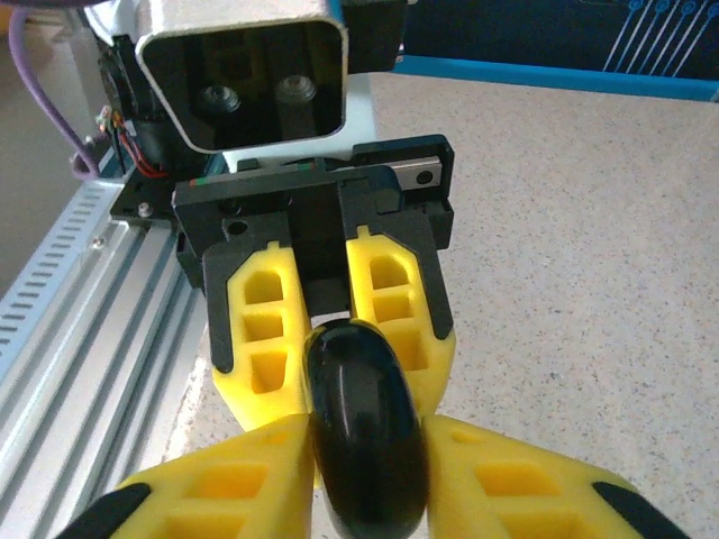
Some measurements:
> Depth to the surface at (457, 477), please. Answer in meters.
The camera is 0.064 m from the surface at (457, 477).
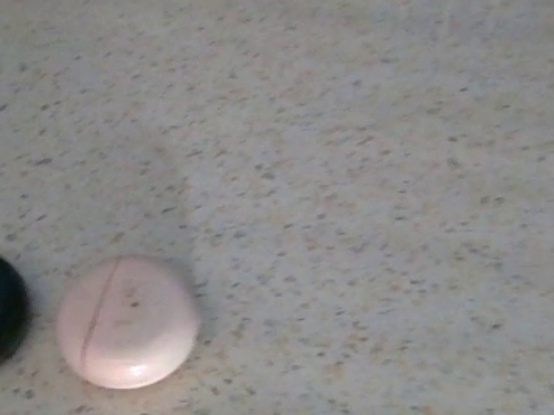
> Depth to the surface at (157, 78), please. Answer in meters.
The camera is 0.319 m from the surface at (157, 78).
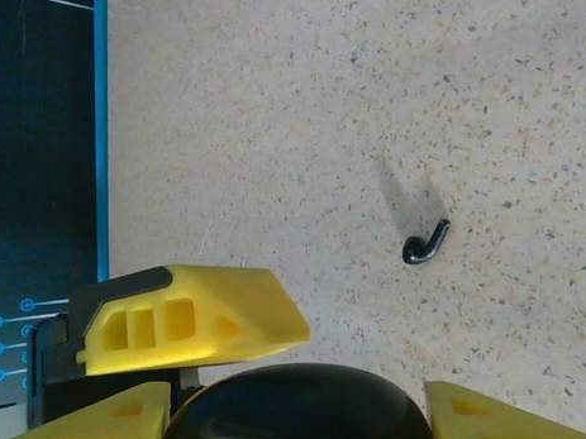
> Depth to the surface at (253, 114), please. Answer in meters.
The camera is 0.398 m from the surface at (253, 114).
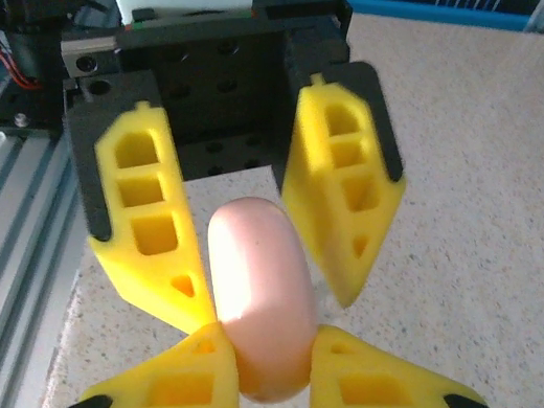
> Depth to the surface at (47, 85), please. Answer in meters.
The camera is 0.417 m from the surface at (47, 85).
